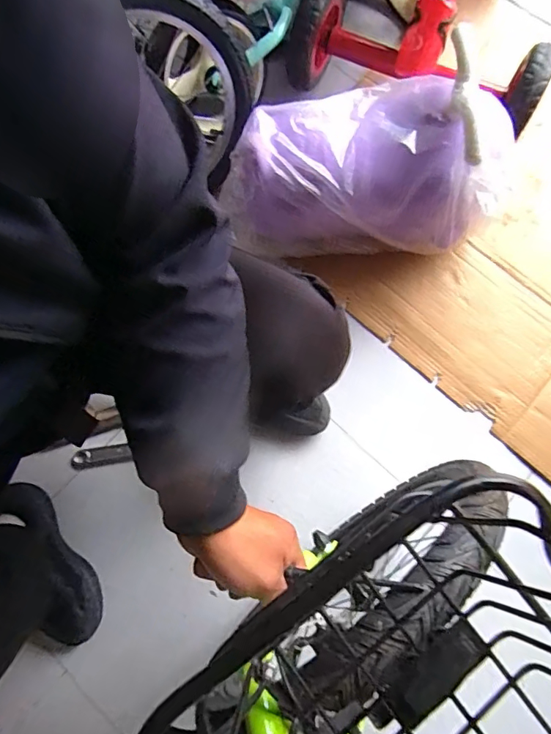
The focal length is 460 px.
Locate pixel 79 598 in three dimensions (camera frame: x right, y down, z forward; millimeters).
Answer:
(-313, 371, 777)

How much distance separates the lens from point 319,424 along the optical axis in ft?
2.650

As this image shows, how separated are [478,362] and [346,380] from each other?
256 mm

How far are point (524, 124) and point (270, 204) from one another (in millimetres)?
489

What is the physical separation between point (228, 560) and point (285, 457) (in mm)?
472

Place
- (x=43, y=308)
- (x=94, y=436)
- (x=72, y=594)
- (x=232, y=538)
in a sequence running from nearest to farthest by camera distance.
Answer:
(x=43, y=308)
(x=232, y=538)
(x=72, y=594)
(x=94, y=436)

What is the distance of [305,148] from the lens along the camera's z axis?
748mm

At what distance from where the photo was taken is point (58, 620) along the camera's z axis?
0.754m

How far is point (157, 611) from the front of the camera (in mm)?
841

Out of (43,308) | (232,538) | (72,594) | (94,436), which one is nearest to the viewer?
(43,308)

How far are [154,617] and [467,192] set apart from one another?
88.2cm

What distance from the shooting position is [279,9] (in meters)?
0.871

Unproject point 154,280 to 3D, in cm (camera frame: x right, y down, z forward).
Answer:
(-8.3, -6.1, 32.5)

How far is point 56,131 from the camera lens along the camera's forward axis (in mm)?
243

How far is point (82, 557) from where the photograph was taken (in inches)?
32.63

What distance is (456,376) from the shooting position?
864 millimetres

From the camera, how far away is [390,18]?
1037 millimetres

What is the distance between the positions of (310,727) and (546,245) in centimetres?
93.5

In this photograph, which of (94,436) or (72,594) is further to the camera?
(94,436)

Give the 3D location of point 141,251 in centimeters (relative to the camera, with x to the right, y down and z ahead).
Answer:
(-8.9, -7.8, 31.1)

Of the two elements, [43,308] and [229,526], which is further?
[229,526]

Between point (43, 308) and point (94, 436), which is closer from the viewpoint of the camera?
point (43, 308)

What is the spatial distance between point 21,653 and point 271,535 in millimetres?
653
